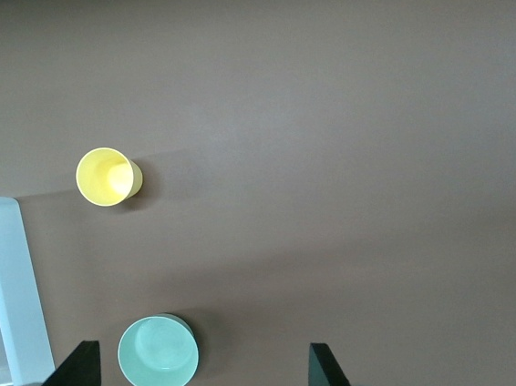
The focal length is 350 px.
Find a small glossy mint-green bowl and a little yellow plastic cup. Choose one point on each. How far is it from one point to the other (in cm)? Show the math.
Small glossy mint-green bowl: at (158, 354), depth ≈ 57.3 cm
Little yellow plastic cup: at (108, 177), depth ≈ 53.8 cm
Offset across the image ≈ 29.2 cm
Depth offset = 57.3 - 53.8 = 3.5 cm
Straight-line distance = √(offset across the image² + depth offset²) = √(29.2² + 3.5²) = 29.4 cm
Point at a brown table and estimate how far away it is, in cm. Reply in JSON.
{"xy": [345, 175], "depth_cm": 53.1}
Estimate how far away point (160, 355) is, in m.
0.573
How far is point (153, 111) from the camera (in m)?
0.532
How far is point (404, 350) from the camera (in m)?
0.558
